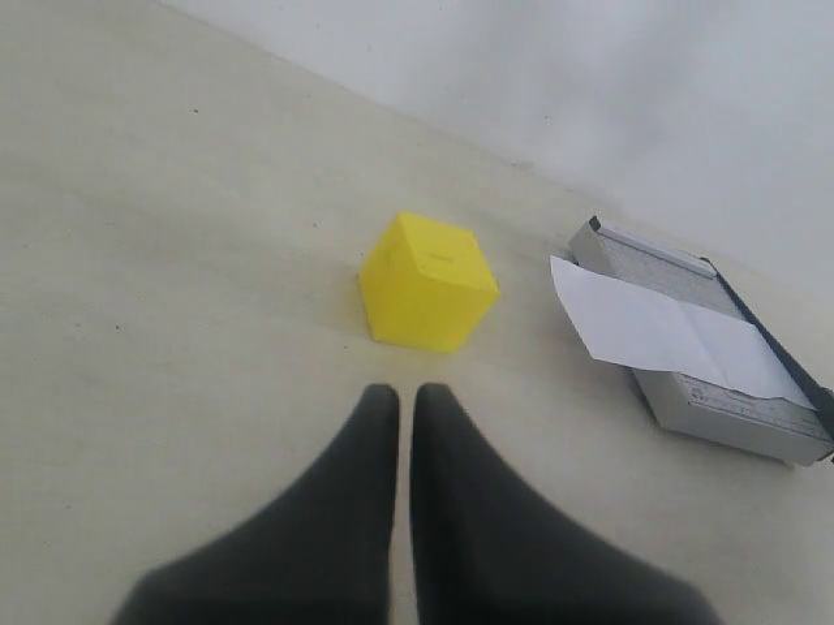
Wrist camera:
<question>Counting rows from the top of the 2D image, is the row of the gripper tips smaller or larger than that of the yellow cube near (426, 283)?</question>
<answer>larger</answer>
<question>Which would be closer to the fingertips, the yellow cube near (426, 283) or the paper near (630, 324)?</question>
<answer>the yellow cube</answer>
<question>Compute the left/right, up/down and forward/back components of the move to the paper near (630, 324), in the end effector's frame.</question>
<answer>18.1 cm right, then 13.5 cm down, then 35.2 cm forward</answer>
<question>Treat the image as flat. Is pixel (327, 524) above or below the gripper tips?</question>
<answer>below</answer>
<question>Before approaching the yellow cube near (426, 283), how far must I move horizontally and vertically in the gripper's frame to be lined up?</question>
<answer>1.4 cm right, then 5.7 cm down</answer>
